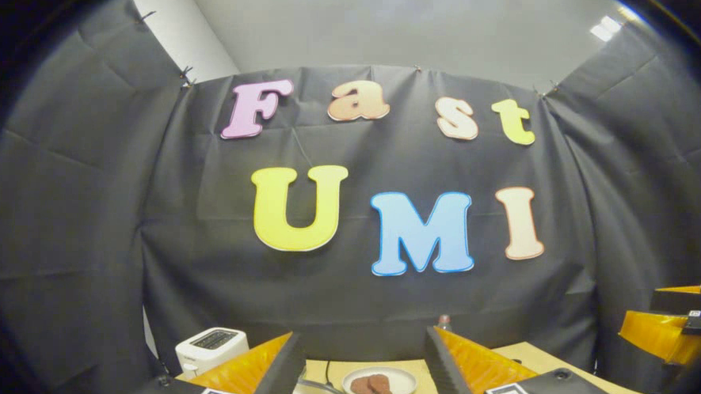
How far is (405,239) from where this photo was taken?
868 millimetres

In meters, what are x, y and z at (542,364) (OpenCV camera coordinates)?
(0.642, 0.601, 0.463)

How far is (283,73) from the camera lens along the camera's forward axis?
1.162 m

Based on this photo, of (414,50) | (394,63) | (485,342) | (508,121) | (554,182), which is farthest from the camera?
(394,63)

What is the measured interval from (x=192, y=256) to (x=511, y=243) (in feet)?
4.053

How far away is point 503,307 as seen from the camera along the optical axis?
739mm

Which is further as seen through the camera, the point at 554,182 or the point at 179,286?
the point at 554,182

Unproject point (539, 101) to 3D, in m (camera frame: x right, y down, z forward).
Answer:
(1.115, -0.700, 1.110)

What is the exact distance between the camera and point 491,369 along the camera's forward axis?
0.072 meters

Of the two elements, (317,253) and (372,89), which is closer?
(317,253)

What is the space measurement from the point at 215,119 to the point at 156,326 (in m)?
1.089

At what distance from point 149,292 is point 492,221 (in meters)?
1.445

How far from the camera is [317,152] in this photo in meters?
0.969

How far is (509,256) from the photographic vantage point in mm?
807

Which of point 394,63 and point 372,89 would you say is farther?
point 394,63

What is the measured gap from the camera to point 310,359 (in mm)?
732

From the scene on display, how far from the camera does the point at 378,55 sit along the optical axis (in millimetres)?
2350

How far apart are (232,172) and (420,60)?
2403mm

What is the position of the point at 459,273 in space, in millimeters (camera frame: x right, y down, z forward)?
(399, 308, 820)

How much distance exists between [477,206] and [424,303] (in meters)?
0.469

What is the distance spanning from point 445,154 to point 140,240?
1.348 m

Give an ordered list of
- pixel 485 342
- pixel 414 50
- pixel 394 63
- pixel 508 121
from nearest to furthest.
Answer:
pixel 485 342 < pixel 508 121 < pixel 414 50 < pixel 394 63

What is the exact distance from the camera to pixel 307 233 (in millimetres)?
860
